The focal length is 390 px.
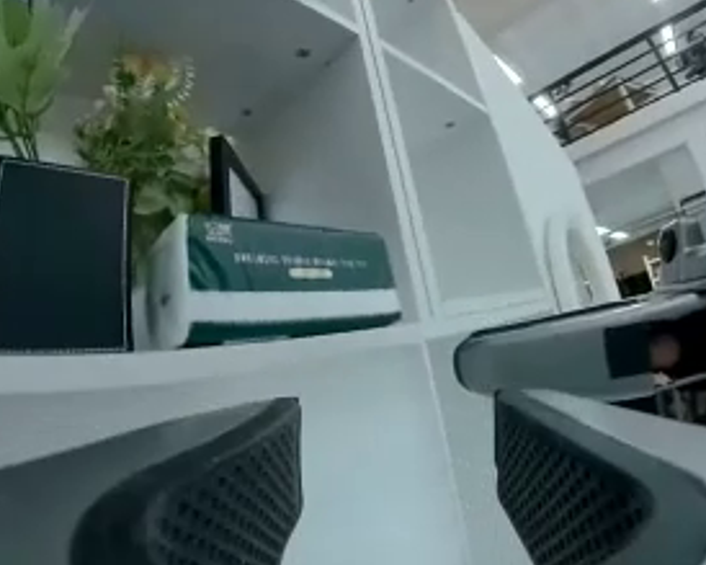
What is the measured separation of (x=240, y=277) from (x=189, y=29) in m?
0.27

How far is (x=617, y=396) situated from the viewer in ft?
0.41

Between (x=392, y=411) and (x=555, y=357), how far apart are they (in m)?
0.48

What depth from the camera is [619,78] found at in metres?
3.43

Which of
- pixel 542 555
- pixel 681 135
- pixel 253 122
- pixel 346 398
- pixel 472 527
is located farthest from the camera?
pixel 681 135

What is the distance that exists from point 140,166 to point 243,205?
0.13 m

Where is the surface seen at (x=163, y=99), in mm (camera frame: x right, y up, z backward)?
(-181, 164, -320)

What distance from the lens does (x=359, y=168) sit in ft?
1.19

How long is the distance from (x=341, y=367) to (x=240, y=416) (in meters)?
0.47

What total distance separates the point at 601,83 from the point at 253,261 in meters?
5.01

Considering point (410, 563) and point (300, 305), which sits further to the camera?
point (410, 563)

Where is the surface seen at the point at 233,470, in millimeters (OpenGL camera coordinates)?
(-22, -35, -70)

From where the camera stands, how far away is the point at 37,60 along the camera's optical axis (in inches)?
6.32

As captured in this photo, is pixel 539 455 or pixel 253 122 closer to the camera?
pixel 539 455

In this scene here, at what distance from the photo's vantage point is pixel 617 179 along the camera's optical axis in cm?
364.9

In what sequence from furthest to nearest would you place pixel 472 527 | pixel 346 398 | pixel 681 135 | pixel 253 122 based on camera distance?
pixel 681 135 > pixel 472 527 > pixel 346 398 > pixel 253 122

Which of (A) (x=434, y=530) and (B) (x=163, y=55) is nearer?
(B) (x=163, y=55)

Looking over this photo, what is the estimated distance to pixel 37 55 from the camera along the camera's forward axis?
0.520 ft

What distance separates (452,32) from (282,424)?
2.404 feet

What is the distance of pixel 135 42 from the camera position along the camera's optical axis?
0.31 m

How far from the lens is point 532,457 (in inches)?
3.08

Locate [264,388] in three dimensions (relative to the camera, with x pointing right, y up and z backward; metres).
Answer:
(-0.105, -0.126, -0.462)

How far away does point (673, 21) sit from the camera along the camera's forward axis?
9.614 ft
